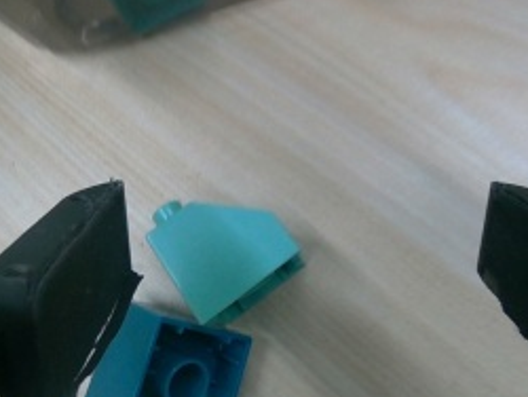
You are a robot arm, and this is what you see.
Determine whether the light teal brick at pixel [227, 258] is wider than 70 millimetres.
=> nope
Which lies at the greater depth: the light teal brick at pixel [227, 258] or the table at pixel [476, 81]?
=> the table
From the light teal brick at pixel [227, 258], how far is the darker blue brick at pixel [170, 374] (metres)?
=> ~0.035 metres
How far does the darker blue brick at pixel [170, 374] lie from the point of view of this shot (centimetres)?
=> ~12.1 centimetres
